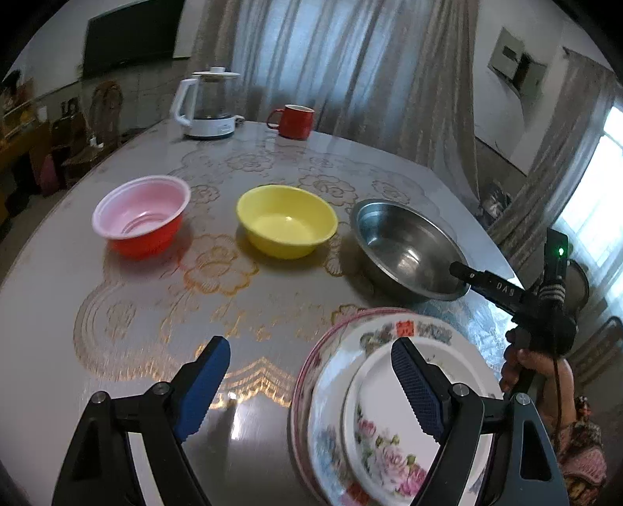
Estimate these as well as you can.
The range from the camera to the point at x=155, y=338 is 16.4cm.
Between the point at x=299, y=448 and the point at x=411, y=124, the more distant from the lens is the point at x=411, y=124.
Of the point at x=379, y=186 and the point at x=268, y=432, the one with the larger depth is the point at x=379, y=186.
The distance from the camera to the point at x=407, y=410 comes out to 15.5cm.
